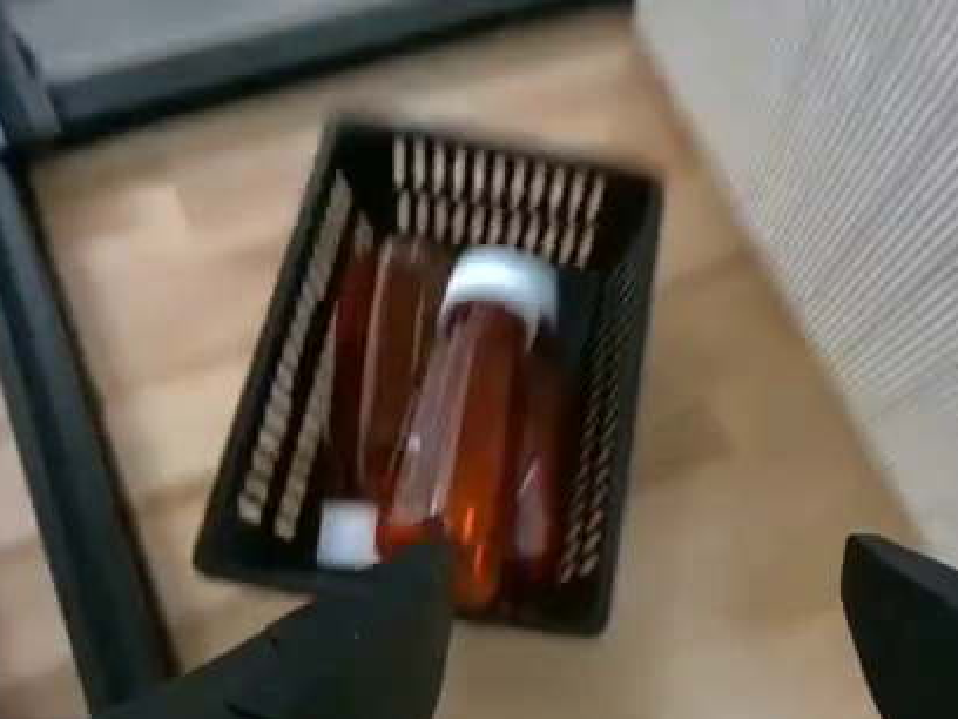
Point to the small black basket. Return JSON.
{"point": [435, 388]}
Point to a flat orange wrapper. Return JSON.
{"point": null}
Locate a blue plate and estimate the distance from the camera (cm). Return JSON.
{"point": null, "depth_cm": null}
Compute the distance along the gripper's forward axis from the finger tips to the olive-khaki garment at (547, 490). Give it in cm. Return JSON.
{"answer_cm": null}
